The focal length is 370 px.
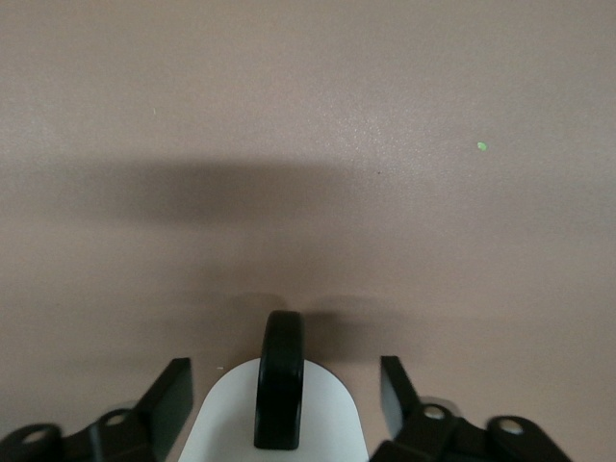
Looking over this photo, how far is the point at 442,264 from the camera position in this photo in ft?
0.628

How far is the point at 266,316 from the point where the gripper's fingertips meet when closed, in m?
0.037

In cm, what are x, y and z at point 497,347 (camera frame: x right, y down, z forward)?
(10.1, 6.2, 19.9)

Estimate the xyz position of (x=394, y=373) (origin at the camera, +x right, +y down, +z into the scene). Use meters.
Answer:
(0.030, 0.051, 0.133)

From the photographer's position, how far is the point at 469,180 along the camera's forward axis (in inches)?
7.25

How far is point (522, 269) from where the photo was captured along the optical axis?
0.192 metres

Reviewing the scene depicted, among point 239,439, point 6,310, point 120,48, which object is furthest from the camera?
point 6,310

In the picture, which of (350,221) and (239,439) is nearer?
(239,439)

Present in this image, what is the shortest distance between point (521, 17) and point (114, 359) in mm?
265

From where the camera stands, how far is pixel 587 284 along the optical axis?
7.63 inches

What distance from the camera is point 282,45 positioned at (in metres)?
0.172

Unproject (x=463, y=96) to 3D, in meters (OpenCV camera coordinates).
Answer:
(0.073, -0.065, 0.177)

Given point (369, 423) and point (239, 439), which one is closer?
point (239, 439)

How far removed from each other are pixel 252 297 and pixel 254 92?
0.102 meters

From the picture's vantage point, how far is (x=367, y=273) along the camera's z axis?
7.55 inches

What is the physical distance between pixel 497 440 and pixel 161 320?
16.1 cm

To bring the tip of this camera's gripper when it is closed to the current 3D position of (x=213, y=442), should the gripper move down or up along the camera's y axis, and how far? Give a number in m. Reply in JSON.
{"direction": "down", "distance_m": 0.024}

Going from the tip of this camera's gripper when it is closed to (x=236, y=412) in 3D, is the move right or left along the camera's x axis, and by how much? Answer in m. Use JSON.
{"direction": "left", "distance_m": 0.021}

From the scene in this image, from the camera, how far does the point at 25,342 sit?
19.6cm

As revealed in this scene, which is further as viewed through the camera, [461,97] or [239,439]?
[461,97]

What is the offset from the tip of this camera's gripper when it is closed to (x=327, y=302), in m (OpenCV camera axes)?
(0.020, -0.023, 0.031)

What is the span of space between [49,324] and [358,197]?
17.5cm

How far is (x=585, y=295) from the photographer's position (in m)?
0.195

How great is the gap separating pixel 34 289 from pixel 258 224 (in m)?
0.122

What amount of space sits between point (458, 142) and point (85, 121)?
7.11 inches

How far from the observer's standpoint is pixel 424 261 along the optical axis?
0.626 ft

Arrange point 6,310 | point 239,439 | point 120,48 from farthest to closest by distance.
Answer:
1. point 6,310
2. point 120,48
3. point 239,439
